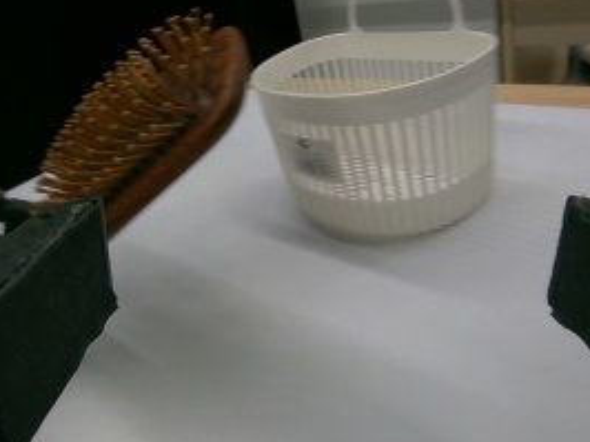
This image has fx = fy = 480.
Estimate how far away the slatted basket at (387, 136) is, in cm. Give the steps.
Actual size: about 13.9 cm
Opposite edges: (273, 142), (495, 58)
Size in the image = sqrt((495 - 273)^2 + (142 - 58)^2) = 237 px
Depth = focal length * actual size / size in the image = 480 * 13.9 / 237 = 28.2 cm
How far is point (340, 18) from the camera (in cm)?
172.2
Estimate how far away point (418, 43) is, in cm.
32.7
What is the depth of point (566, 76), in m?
1.835
